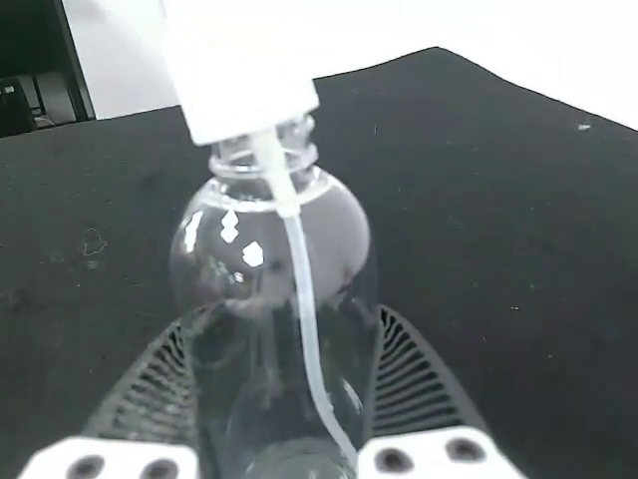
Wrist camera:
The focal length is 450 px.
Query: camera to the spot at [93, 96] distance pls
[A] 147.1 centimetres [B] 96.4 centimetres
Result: A
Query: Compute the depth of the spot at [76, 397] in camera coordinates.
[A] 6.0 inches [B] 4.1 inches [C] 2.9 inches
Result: A
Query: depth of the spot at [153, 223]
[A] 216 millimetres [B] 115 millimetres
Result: A
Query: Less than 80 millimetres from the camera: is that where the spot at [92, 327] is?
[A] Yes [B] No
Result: B
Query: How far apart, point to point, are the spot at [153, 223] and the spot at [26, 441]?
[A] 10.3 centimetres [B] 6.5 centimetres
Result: A
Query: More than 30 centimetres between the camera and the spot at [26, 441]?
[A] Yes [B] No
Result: B
